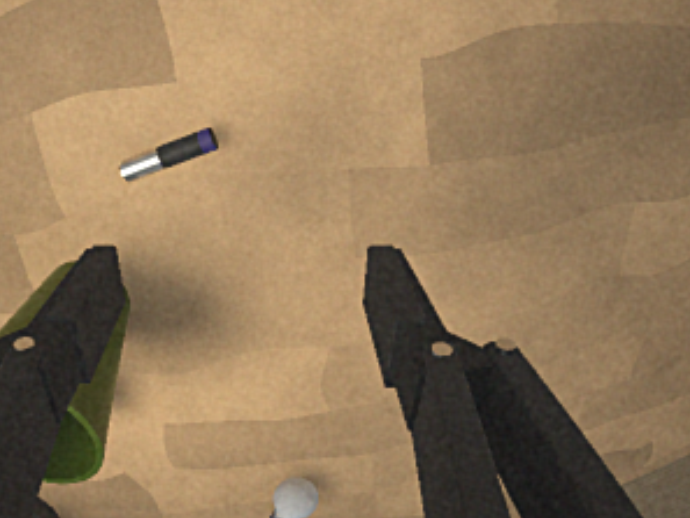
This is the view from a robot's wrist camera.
sensor-to-battery at <168, 154> distance: 201 mm.
nearest pick (the bulb at <293, 502>, the surface at <507, 242>): The surface at <507, 242>.
the surface at <437, 68> observed depth: 209 mm.
